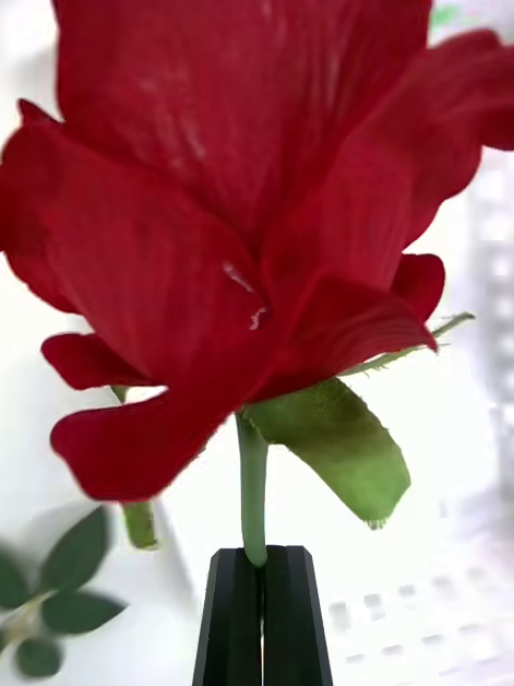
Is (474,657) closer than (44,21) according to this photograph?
No

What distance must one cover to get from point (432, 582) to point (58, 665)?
0.950 feet

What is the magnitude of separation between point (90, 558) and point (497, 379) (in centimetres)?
30.8

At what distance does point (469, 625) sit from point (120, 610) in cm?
25.4

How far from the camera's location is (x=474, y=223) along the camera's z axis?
0.267 meters

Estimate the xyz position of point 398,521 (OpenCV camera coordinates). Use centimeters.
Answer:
(10.1, 12.8, 30.4)

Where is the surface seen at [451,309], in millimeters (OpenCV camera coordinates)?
(126, -22, 278)

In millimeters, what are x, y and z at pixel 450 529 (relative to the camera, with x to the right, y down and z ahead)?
(137, 132, 302)

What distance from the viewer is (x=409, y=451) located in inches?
11.62

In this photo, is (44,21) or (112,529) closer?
(44,21)

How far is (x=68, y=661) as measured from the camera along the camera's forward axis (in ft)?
1.064

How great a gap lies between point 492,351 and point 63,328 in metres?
0.280

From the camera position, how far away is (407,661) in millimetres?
307

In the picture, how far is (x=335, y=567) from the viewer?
1.013ft

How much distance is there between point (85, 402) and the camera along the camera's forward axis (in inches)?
11.06

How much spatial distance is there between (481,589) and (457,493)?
0.076 metres

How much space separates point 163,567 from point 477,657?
0.224 meters

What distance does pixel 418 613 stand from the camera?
307mm

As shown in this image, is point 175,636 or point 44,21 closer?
point 44,21

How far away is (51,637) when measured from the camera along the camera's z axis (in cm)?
31.5

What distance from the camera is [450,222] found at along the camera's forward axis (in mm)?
266
